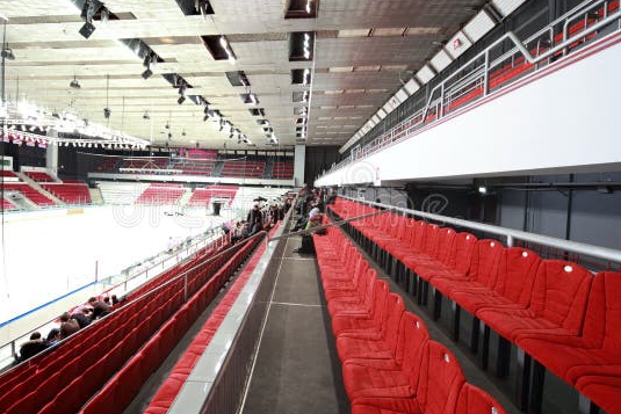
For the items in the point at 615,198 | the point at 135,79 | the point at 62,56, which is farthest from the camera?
the point at 135,79

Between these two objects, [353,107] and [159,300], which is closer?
[159,300]

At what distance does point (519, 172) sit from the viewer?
2.76 m

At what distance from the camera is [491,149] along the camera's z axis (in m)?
2.97

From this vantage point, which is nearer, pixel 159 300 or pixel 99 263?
pixel 159 300

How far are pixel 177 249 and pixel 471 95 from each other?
25.8 feet

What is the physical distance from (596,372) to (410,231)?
9.68 ft

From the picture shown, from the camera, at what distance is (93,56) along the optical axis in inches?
264

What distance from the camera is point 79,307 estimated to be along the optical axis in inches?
194

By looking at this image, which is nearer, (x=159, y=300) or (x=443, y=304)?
(x=443, y=304)

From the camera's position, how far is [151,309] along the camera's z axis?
412 cm

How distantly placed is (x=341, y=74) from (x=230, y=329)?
780cm

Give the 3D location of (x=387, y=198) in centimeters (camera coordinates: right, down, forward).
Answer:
(190, -24, 861)

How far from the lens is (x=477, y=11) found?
17.6ft

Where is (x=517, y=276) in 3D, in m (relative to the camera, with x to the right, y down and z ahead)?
(1.37, 0.46, 2.35)

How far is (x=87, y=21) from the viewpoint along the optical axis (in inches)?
184

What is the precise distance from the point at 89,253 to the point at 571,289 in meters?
11.1

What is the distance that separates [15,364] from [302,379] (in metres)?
3.65

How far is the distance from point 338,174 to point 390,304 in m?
9.92

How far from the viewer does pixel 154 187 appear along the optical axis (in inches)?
1061

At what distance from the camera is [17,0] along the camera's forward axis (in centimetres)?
451

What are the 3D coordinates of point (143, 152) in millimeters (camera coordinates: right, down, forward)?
(-15136, -4968, 28424)

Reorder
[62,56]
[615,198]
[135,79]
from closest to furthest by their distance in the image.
[615,198]
[62,56]
[135,79]
